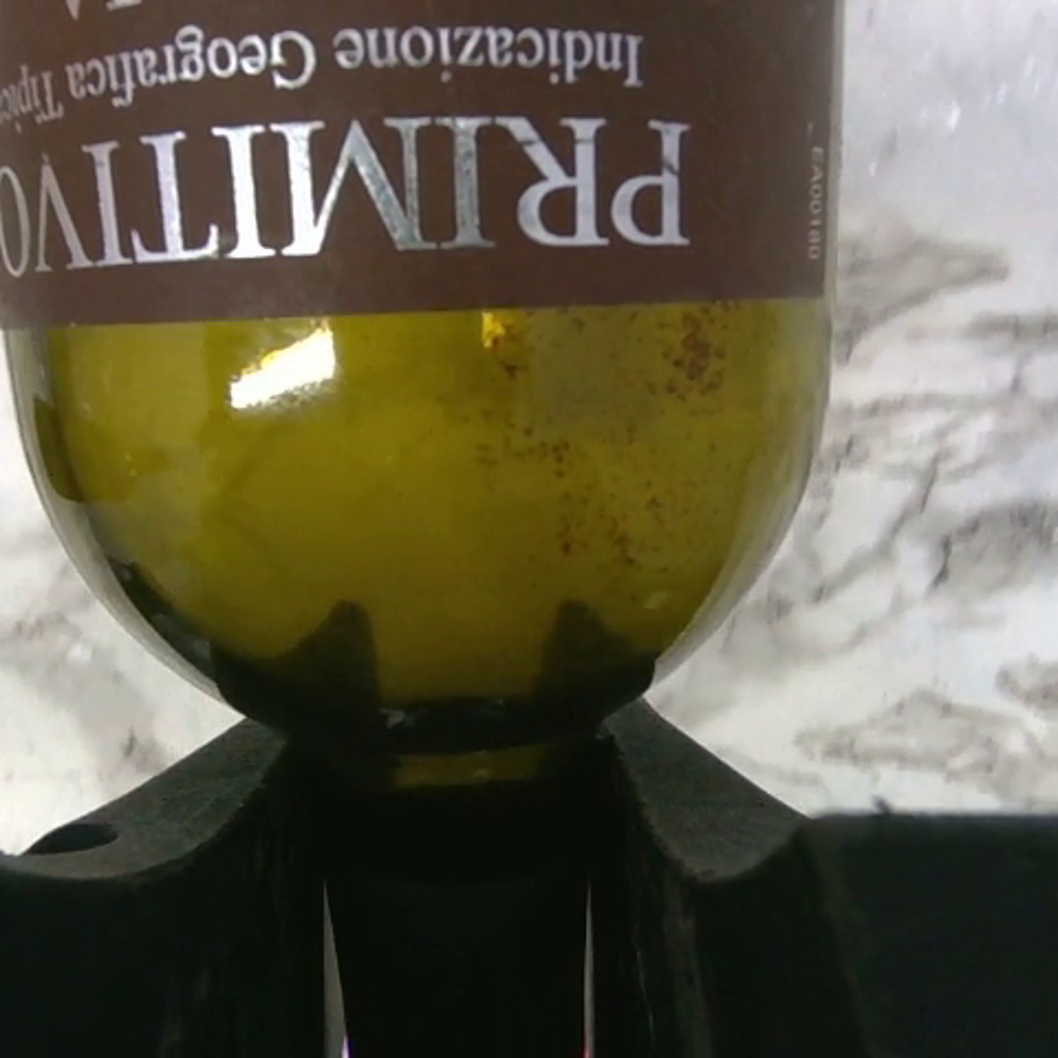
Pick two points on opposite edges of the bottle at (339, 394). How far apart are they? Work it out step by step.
Physical span ≈ 7.6 cm
Endpoints: (16, 394), (825, 394)
Span in pixels = 825 − 16 = 809 px
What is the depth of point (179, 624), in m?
0.085
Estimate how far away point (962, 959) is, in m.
0.032
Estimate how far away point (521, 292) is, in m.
0.071
